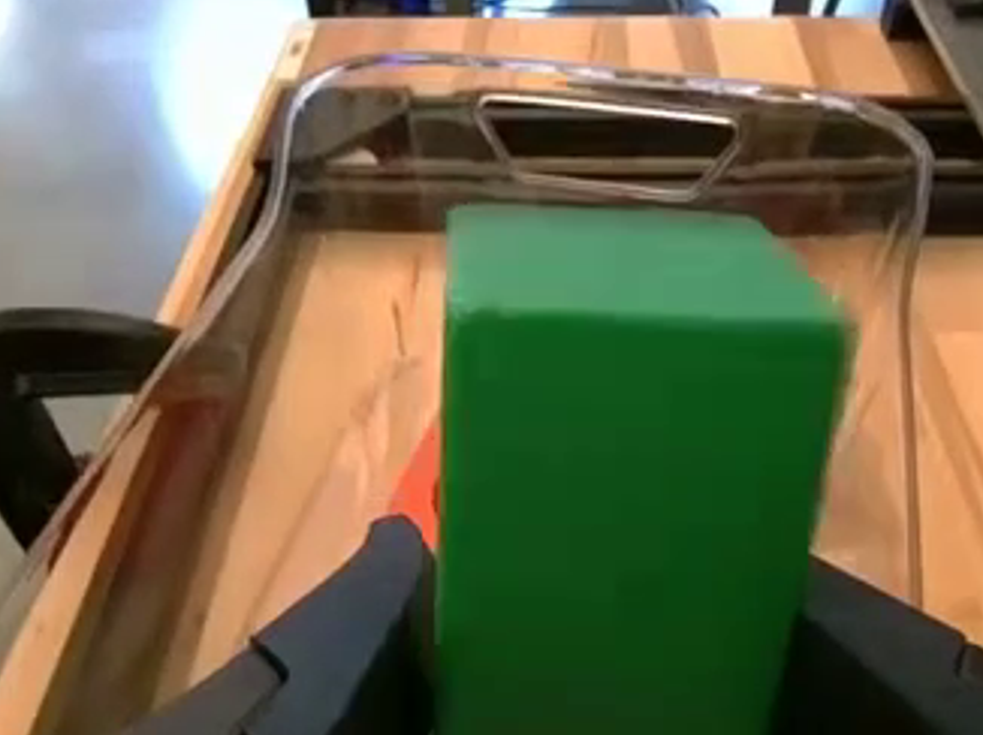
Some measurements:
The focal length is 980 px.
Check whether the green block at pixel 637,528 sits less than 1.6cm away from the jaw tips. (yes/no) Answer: no
